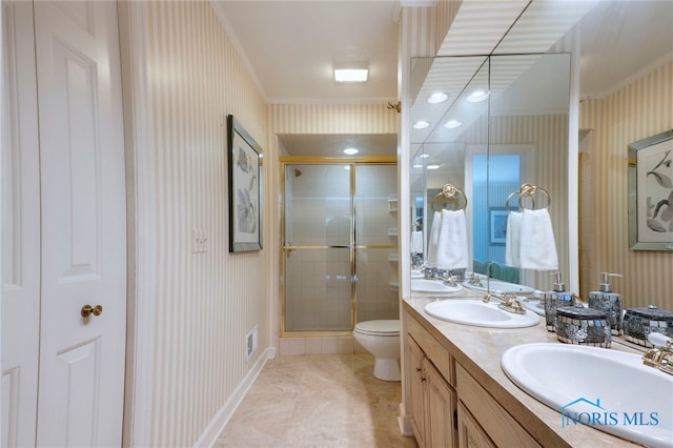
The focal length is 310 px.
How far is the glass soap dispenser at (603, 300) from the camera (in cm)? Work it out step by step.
Edge pixels: (613, 273), (613, 335)
Physical span ≈ 20.0 cm
Span in the image = 335 - 273 = 62 px
Distance from the camera = focal length × physical span / span in the image = 310 × 20.0 / 62 = 100.0 cm
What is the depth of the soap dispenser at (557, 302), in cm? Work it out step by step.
Edge pixels: (558, 272), (550, 331)
Physical span ≈ 21.7 cm
Span in the image = √((558 - 550)² + (331 - 272)²) = 60 px
Distance from the camera = focal length × physical span / span in the image = 310 × 21.7 / 60 = 112.1 cm
